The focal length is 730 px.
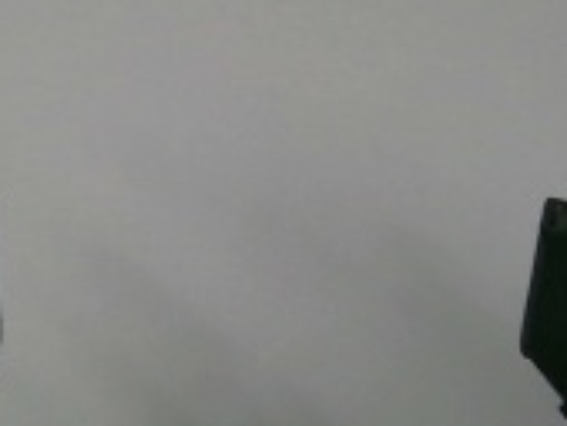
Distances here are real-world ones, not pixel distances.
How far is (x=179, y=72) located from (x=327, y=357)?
0.105 meters

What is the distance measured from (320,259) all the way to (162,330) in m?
0.041

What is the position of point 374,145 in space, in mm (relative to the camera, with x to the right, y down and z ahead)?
(24, -18, 201)

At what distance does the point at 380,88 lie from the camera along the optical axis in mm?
214

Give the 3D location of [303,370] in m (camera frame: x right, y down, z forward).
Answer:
(0.004, 0.034, 0.162)

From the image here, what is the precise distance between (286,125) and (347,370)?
0.247ft

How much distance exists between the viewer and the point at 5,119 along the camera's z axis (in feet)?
0.713

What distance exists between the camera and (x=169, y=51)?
23.1 cm

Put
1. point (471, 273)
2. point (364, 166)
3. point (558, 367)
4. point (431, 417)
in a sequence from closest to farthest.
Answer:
point (558, 367), point (431, 417), point (471, 273), point (364, 166)

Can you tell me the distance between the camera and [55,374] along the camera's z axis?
0.164 m

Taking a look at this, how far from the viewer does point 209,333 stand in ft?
0.553

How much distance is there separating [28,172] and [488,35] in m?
0.142

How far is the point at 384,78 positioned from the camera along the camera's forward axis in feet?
0.710

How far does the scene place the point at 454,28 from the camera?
228 mm

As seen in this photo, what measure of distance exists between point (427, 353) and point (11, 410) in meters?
0.092

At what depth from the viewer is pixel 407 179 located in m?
0.193

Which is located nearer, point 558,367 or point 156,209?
point 558,367

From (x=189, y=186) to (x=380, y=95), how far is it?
0.061 metres

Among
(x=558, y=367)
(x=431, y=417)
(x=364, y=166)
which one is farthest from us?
(x=364, y=166)

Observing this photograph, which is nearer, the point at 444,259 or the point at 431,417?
the point at 431,417

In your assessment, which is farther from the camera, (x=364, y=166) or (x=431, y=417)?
(x=364, y=166)

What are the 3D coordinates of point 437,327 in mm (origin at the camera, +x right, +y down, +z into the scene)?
(33, 25, 167)

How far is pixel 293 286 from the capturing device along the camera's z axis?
175 millimetres
